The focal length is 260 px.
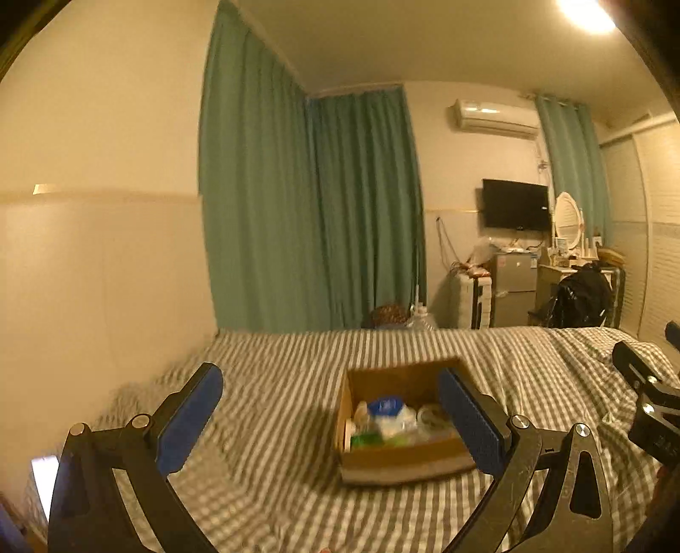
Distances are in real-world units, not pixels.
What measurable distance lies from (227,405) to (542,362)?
724mm

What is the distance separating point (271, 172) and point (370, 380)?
135.9cm

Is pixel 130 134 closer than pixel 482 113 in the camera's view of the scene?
Yes

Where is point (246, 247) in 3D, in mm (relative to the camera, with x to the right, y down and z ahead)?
(-398, -204, 1194)

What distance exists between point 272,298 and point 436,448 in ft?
4.12

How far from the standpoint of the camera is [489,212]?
1919 mm

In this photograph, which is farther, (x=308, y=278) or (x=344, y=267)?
(x=344, y=267)

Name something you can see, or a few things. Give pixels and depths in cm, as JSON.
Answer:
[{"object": "grey-and-white checked cover", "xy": [276, 447], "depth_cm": 38.7}, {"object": "open cardboard box", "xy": [400, 457], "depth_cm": 27.2}]

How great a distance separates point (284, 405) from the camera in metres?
0.49

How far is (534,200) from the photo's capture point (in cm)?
173.9

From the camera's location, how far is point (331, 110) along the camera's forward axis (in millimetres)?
2156

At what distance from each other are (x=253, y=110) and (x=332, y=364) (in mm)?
1363

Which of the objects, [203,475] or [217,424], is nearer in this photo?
[203,475]

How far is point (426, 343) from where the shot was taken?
66.0cm

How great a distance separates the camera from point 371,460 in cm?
27.7

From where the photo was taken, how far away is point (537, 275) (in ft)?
5.29

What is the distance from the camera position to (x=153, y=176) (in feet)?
1.93

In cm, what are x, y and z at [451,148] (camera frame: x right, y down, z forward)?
(111.3, -130.0, 194.7)
